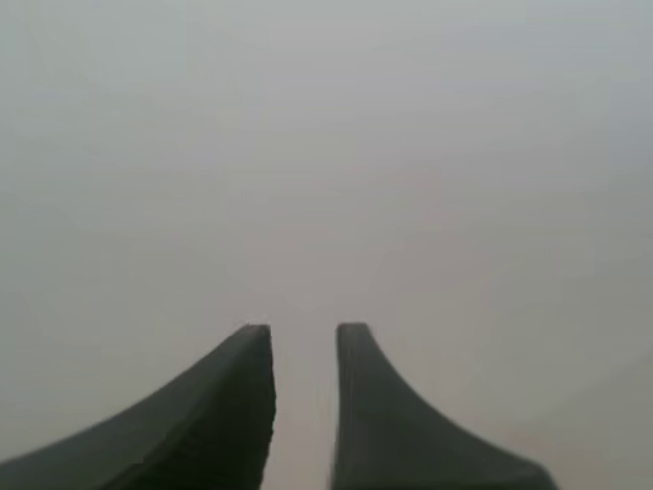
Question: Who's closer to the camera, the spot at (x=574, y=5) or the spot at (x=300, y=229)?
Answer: The spot at (x=574, y=5)

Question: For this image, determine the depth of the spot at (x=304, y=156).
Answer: 36.0 cm

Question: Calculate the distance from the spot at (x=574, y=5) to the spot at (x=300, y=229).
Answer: 23.5 cm

